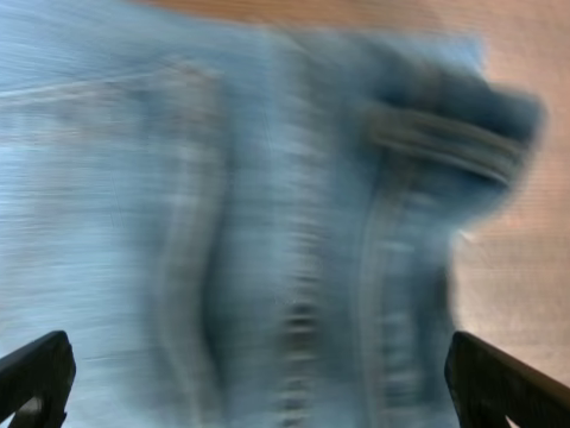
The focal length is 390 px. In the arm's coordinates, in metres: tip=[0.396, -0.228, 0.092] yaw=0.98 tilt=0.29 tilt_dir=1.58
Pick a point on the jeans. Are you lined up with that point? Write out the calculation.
Jeans: pixel (184, 188)
Spot straight below the gripper: (213, 227)
Offset right in the picture ~ -0.013 m
Offset up in the picture ~ 0.019 m
Picture right, in the arm's axes = (cos(yaw), sin(yaw)) = (cos(0.98), sin(0.98)) = (0.557, 0.830)
Picture up, in the arm's axes = (-sin(yaw), cos(yaw)) = (-0.830, 0.557)
Move = offset right * picture right + offset up * picture up = -0.013 * (0.557, 0.830) + 0.019 * (-0.830, 0.557) = (-0.023, 0.000) m
New position = tip + move = (0.396, -0.228) + (-0.023, 0.000) = (0.373, -0.228) m
Length of the move = sqrt((-0.023)**2 + 0.000**2) = 0.023 m
Lined up (within 0.02 m)? 0.023 >= 0.02, so no
